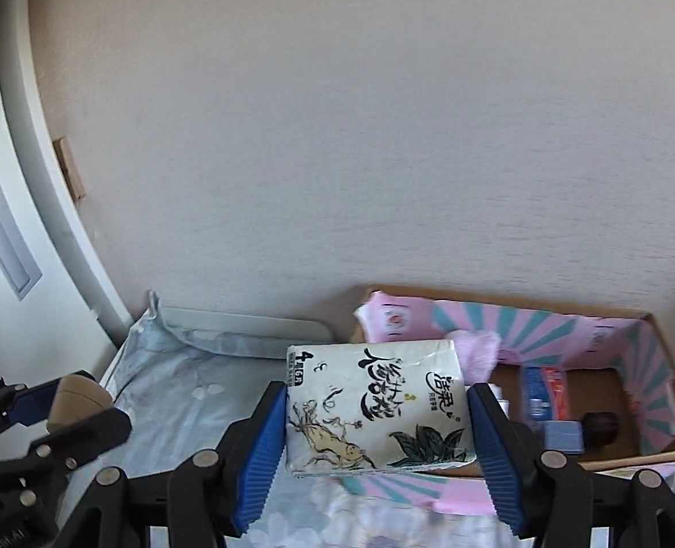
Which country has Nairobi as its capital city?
Nairobi is the capital city of Kenya.
Q: distance between point (206, 247) and the white tissue pack at (376, 408)? Use cm. Roughly is fine.
Approx. 29 centimeters.
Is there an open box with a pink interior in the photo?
Yes, there is.
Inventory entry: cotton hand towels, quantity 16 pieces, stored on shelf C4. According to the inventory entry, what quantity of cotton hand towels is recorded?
The recorded quantity is 16 pieces.
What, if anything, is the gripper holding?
A white pack with black lettering
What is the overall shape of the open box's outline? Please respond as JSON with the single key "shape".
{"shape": "rectangular"}
Checking: how far is the white tissue pack at (376, 408) from my camera right now? Use cm. Roughly is fine.
Approx. 10 centimeters.
